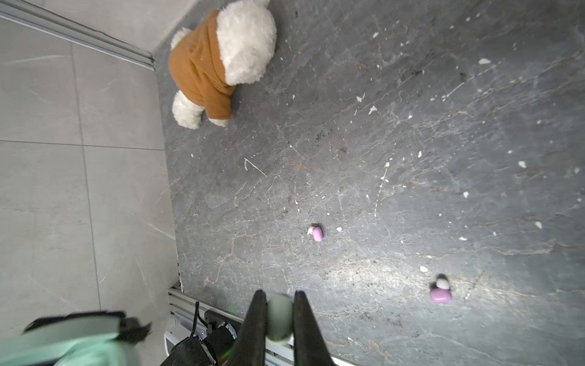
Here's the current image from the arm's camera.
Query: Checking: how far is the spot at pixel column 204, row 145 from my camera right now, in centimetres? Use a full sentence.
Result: The spot at pixel column 204, row 145 is at a depth of 51.4 centimetres.
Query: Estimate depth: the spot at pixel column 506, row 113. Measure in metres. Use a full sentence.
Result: The distance between the lens and the spot at pixel column 506, row 113 is 0.207 metres.
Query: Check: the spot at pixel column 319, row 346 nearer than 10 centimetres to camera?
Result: yes
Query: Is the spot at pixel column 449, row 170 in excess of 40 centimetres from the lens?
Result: no
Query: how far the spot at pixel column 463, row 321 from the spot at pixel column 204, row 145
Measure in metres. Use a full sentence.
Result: A string stretched from the spot at pixel column 463, row 321 to the spot at pixel column 204, row 145 would measure 0.544 metres.
